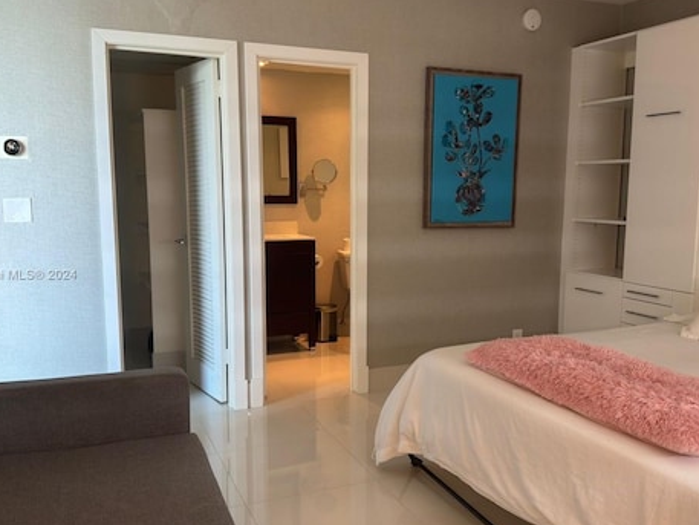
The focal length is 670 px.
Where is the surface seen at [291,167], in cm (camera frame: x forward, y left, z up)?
(582, 50, 82)

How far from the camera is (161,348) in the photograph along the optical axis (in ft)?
16.0

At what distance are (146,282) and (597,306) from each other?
3.55 m

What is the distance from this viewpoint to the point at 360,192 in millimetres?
4173

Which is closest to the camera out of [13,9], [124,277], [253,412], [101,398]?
[101,398]

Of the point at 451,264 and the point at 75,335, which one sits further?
the point at 451,264

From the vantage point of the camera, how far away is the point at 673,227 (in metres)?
3.82

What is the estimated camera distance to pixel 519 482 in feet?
7.43

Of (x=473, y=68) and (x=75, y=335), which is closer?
(x=75, y=335)

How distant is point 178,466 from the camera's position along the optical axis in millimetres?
2105

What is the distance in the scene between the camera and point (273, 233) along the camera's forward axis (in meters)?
5.82

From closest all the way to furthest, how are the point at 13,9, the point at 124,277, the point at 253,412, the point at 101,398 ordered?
the point at 101,398, the point at 13,9, the point at 253,412, the point at 124,277

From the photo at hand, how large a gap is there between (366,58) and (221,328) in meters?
1.85

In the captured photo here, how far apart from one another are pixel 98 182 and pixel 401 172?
1.80 m

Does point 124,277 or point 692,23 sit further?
point 124,277

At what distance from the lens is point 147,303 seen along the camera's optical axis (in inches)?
226

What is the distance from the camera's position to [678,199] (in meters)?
3.79

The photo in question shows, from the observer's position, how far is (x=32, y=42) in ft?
11.2

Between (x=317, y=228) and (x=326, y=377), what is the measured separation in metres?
1.71

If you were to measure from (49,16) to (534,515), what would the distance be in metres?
3.19

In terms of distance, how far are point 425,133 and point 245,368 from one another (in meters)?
1.85

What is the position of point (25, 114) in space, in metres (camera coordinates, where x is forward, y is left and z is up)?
(3.41, 1.61, 0.74)

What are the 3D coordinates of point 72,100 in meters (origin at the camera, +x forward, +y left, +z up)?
(3.50, 1.41, 0.83)
